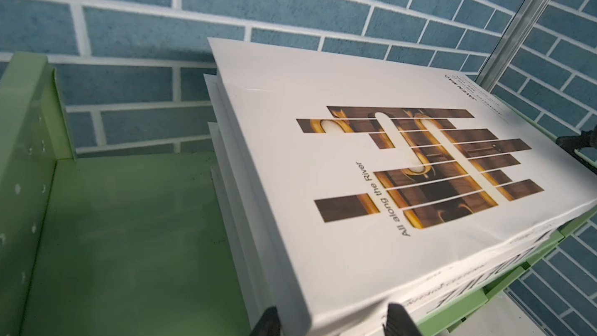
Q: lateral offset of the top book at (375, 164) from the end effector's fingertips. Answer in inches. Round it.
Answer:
Right 1 in
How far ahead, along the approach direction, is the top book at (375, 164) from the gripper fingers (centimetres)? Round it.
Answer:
7 cm
